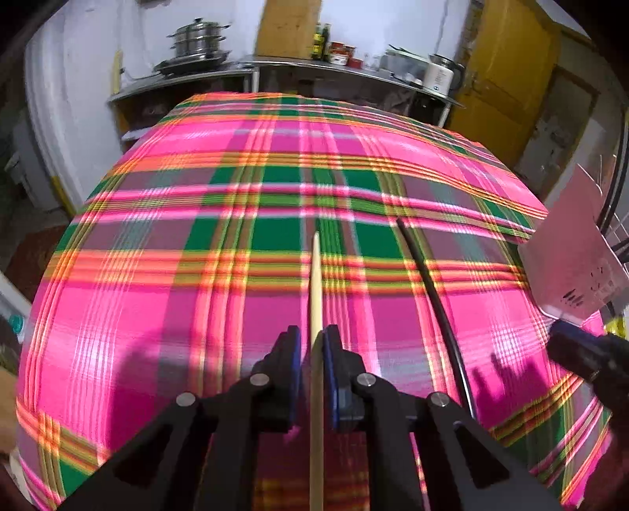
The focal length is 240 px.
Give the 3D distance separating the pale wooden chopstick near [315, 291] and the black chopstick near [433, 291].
8.4 centimeters

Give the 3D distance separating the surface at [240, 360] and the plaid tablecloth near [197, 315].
3.7 centimeters

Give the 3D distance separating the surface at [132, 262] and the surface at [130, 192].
9.6 centimeters

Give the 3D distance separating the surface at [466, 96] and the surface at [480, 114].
18.5 centimeters

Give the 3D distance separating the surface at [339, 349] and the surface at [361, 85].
154.0 centimeters

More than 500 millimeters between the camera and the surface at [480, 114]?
yep

